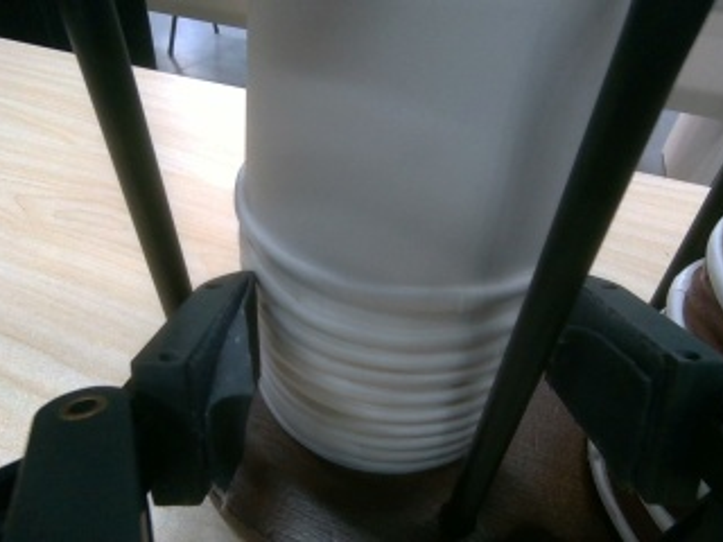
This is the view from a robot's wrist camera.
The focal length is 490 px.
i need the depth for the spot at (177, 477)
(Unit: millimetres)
about 67 mm
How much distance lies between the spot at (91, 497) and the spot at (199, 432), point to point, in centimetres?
about 1.9 cm
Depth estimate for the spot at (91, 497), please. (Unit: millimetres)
about 47 mm
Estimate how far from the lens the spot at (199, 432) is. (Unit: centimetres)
about 6.5 cm
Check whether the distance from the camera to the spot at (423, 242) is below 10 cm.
yep
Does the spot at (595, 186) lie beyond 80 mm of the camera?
nope
